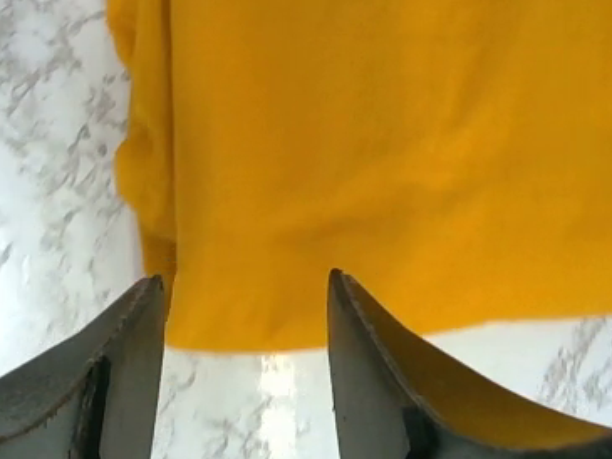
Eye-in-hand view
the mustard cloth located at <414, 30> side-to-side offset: 6 centimeters to the right
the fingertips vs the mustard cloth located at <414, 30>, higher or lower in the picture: lower
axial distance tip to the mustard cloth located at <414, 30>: 11 centimeters
